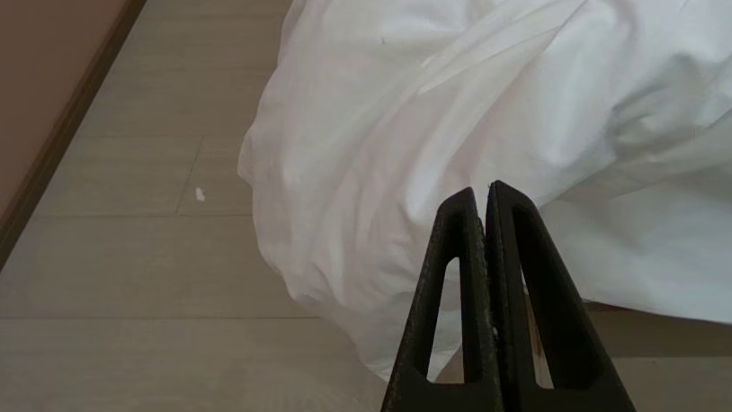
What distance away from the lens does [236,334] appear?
0.910m

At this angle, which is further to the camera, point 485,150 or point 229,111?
point 229,111

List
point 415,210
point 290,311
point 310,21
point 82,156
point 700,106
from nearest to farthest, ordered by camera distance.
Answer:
point 700,106 < point 415,210 < point 310,21 < point 290,311 < point 82,156

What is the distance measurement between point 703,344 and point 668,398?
100mm

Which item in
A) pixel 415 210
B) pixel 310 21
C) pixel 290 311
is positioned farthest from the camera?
pixel 290 311

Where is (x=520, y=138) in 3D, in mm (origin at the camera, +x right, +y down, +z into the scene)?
(67, -29, 249)

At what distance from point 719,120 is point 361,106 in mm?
215

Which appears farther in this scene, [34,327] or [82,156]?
[82,156]

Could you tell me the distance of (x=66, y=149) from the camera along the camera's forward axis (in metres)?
1.231

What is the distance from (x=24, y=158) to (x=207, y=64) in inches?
16.12

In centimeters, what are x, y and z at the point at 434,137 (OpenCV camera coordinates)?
(3.6, -3.5, 30.0)

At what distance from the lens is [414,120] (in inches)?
12.57

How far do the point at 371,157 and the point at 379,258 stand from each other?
0.197 feet

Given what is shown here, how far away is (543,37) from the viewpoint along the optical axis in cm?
28.4

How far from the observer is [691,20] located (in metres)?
0.229

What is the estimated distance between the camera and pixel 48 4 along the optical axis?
3.949 ft

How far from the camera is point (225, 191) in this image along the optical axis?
1.099 meters

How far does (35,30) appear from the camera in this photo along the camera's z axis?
1.172 metres

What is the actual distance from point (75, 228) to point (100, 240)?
0.061 m

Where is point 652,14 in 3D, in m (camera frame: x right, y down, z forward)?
(0.118, -0.079, 0.234)

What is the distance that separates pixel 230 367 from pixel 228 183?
1.190ft

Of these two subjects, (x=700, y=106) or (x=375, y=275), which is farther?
(x=375, y=275)

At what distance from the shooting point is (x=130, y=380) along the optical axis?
2.940 ft
